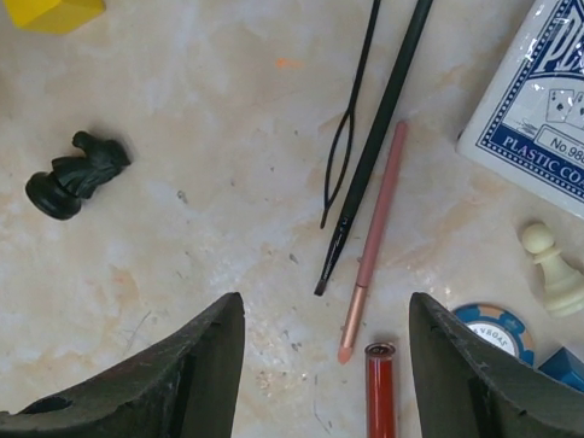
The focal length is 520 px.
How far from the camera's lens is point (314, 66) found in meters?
0.202

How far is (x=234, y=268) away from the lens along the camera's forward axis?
0.235 metres

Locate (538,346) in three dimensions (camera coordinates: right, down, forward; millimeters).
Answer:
(98, 51, 197)

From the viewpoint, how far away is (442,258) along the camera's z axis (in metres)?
0.203

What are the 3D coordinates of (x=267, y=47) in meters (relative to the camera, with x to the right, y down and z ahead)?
(-0.009, -0.067, 0.207)

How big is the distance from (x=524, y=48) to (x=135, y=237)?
0.182m

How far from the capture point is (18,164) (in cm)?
26.1

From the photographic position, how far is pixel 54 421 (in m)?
0.063

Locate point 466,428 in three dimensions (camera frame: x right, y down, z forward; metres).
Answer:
(0.029, 0.035, 0.083)

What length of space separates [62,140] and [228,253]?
94 mm

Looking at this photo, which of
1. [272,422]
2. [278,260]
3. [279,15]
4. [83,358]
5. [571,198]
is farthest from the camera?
[83,358]

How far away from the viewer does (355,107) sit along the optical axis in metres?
0.201

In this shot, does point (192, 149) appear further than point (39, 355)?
No

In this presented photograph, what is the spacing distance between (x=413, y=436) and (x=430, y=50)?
0.163 m

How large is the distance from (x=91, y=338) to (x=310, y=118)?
0.531 ft

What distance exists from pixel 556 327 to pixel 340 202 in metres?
0.098

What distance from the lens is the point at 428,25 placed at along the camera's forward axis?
0.185m

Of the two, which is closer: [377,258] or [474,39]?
[474,39]

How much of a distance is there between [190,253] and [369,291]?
0.083 metres

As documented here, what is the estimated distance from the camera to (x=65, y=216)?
0.788 ft

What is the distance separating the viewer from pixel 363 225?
0.211 meters

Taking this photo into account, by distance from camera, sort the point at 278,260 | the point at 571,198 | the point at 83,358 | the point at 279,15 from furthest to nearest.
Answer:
1. the point at 83,358
2. the point at 278,260
3. the point at 279,15
4. the point at 571,198

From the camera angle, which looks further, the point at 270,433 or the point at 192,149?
the point at 270,433
